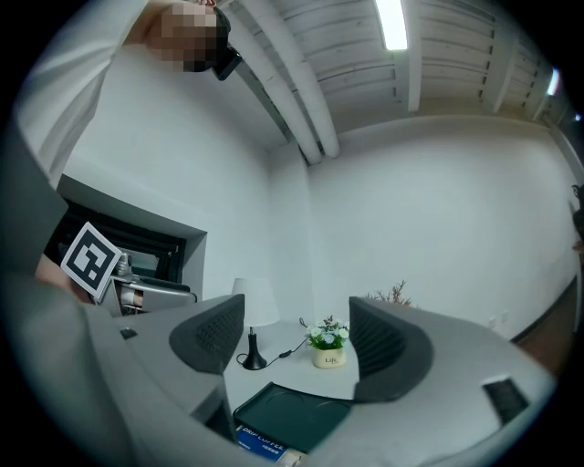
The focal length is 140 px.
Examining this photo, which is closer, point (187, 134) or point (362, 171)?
point (187, 134)

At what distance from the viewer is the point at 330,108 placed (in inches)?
50.67

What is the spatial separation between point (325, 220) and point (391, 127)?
1341mm

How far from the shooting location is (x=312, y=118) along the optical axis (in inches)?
39.36

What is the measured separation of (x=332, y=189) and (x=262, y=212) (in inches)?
28.71

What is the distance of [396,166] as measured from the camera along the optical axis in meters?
1.055

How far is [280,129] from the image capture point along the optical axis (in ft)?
4.571

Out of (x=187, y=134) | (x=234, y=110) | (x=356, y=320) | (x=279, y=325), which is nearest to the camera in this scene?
(x=356, y=320)

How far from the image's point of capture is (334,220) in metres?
1.235

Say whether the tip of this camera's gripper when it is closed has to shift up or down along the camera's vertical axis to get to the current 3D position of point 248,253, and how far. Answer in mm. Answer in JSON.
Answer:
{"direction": "down", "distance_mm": 103}

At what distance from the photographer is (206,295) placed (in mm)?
586

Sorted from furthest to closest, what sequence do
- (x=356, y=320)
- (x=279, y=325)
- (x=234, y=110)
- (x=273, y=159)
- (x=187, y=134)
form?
(x=273, y=159)
(x=234, y=110)
(x=279, y=325)
(x=187, y=134)
(x=356, y=320)

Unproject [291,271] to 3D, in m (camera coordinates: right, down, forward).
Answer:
(-0.015, 0.317, 1.057)

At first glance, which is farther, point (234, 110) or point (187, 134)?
point (234, 110)

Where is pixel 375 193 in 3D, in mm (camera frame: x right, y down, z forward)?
(741, -339, 1109)

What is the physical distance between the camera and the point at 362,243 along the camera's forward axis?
1073 mm

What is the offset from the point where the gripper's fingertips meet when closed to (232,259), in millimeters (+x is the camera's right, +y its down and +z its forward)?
(-374, 123, 694)

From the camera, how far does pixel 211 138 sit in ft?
2.569

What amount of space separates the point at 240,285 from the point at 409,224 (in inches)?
49.30

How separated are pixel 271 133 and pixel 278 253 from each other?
1300 mm

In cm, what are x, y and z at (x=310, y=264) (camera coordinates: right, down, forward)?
(12.9, 25.3, 100.3)

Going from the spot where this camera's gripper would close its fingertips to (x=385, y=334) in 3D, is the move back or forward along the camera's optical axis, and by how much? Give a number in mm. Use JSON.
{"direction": "back", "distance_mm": 60}

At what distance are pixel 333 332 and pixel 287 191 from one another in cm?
117.0

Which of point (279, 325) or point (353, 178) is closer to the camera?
point (279, 325)

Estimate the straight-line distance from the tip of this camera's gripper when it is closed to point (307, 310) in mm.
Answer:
973

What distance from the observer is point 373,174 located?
3.770 ft

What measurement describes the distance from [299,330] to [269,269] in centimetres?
53.5
